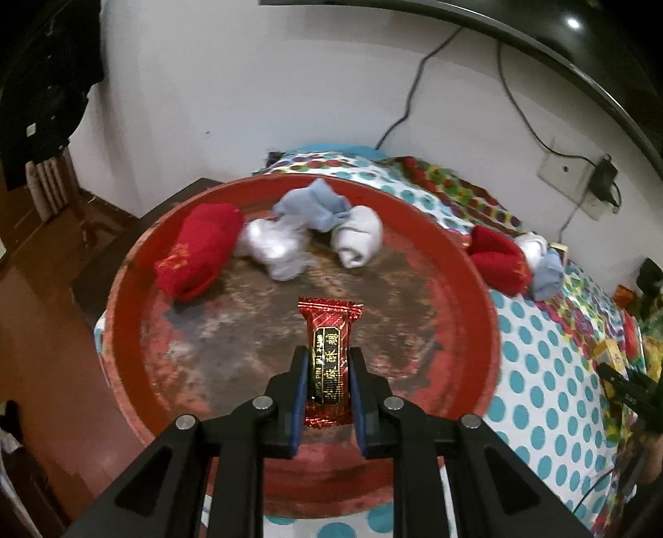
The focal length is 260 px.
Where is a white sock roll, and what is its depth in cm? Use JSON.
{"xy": [357, 240], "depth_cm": 22.8}
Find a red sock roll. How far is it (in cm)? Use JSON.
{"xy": [195, 258], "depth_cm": 17.4}
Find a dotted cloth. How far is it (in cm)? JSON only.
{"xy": [538, 372], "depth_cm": 18.6}
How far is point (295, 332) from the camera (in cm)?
19.2
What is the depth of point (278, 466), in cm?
12.6
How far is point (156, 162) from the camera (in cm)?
68.1
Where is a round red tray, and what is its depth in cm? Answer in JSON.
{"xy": [124, 315], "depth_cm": 15.0}
